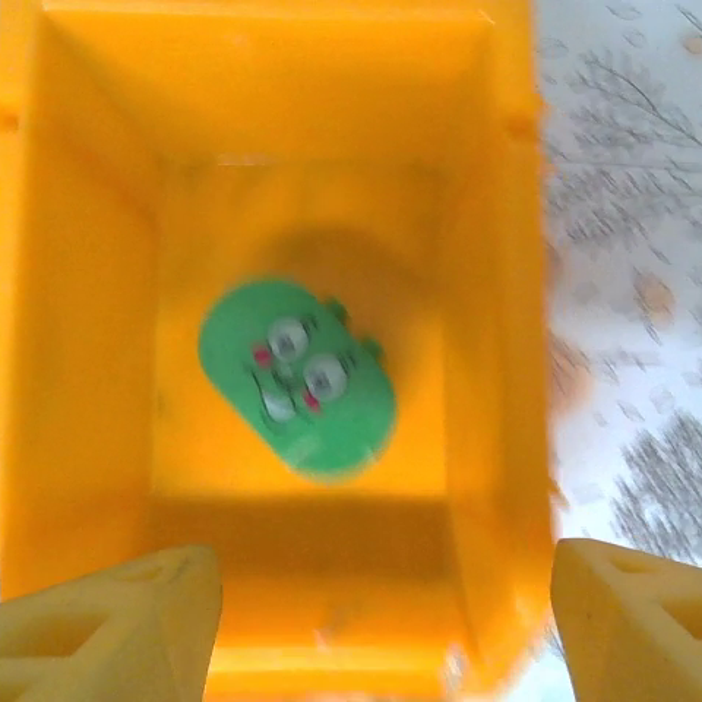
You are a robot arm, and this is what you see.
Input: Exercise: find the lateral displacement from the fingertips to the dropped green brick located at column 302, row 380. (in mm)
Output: left 22 millimetres
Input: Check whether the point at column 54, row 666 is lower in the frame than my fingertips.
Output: yes
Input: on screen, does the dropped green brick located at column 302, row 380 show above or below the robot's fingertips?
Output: above
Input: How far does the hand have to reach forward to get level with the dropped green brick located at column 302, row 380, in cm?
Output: 7.0 centimetres
